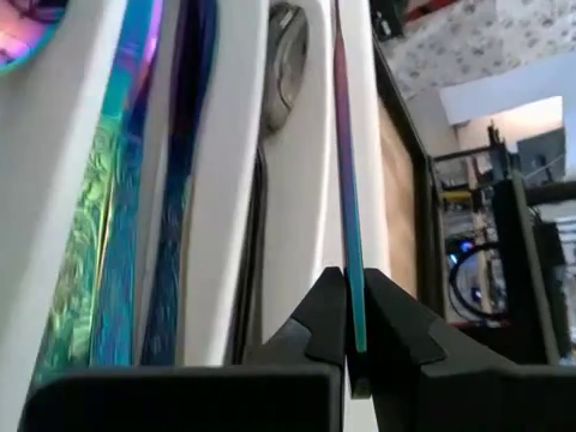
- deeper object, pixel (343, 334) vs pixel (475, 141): Pixel (475, 141).
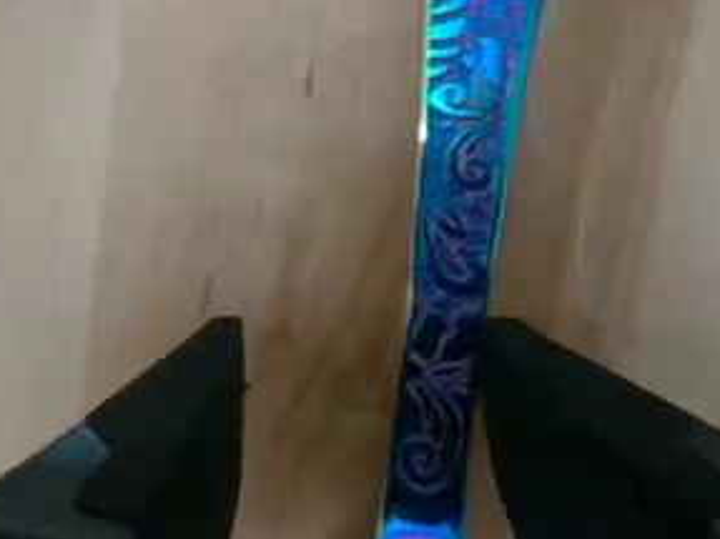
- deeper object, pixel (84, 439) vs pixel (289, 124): Pixel (289, 124).
